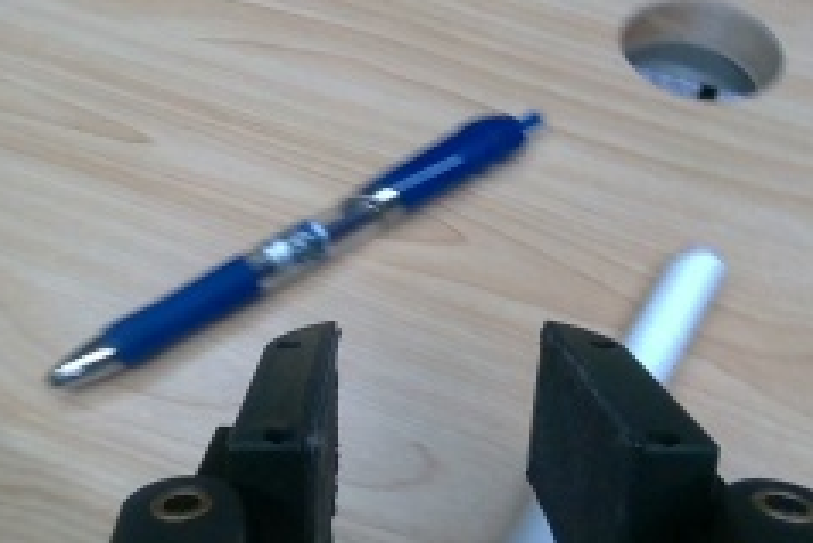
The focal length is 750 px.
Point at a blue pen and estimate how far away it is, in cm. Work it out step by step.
Location: (490, 138)
Endpoints: (55, 385), (535, 115)
Size in the image = sqrt((535 - 55)**2 + (385 - 115)**2) = 551 px
Real size ~ 14.5 cm
Distance = focal length * real size / size in the image = 750 * 14.5 / 551 = 19.7 cm
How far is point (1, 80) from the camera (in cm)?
23.6
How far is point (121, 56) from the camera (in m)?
0.24
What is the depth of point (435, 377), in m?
0.18
